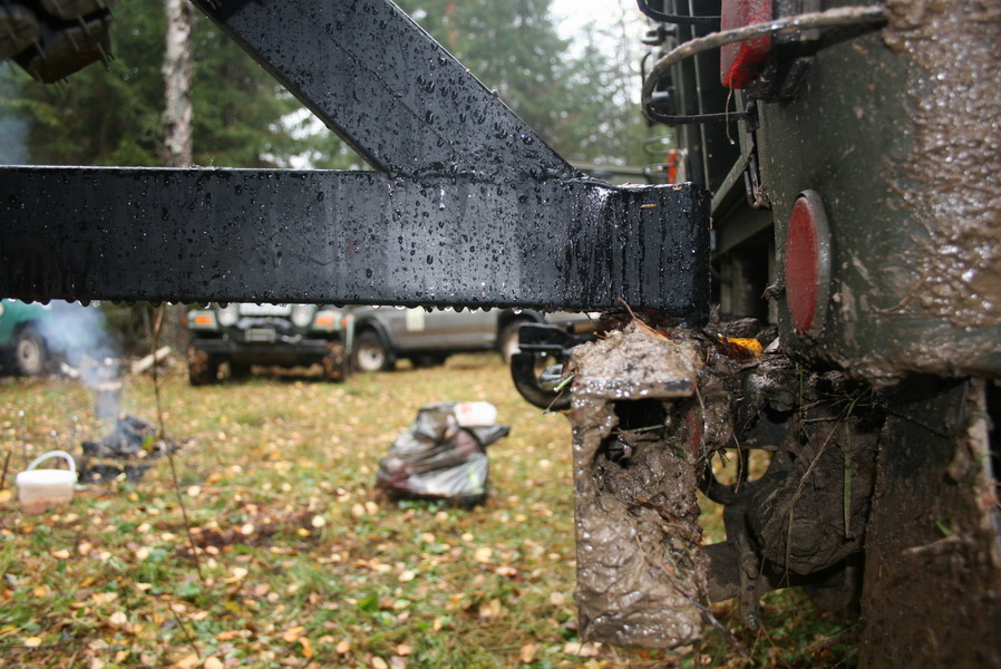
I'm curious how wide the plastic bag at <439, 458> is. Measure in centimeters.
63.4 cm, roughly.

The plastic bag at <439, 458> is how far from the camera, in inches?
Approximately 176.8 in.

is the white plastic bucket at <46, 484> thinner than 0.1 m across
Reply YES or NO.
NO

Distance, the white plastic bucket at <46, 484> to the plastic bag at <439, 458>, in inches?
It comes to 65.8 in.

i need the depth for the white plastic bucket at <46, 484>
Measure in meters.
About 4.083 m from the camera.

